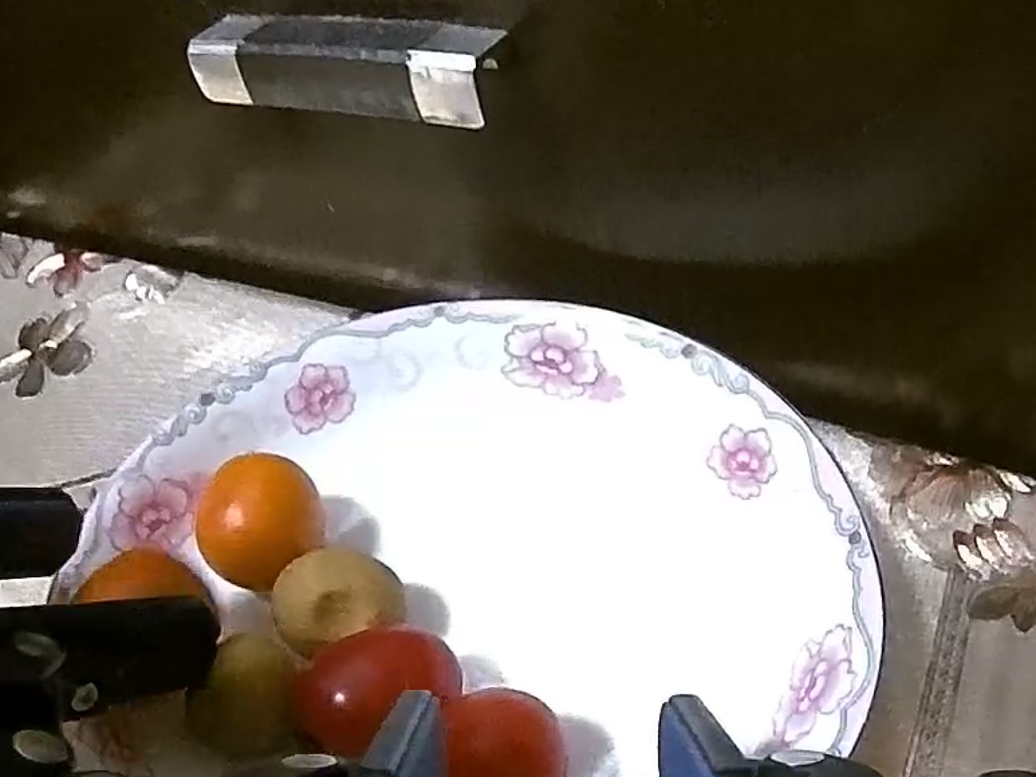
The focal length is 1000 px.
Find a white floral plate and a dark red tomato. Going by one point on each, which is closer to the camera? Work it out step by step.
White floral plate: at (615, 521), depth ~ 23.7 cm
Dark red tomato: at (354, 678), depth ~ 18.7 cm
Compare the depths: 18.7 < 23.7
Answer: dark red tomato
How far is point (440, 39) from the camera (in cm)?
21.8
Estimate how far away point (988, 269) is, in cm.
21.3
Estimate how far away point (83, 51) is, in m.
0.28
